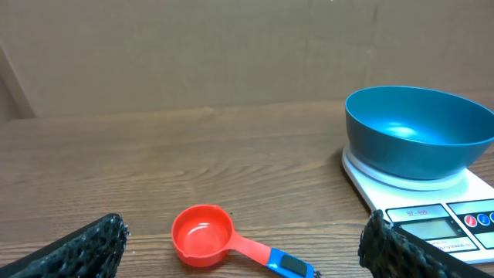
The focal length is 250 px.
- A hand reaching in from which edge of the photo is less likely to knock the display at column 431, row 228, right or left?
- left
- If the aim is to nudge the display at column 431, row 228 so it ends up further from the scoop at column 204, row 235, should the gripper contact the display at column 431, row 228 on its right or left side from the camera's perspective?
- left
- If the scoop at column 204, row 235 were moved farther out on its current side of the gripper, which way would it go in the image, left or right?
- left
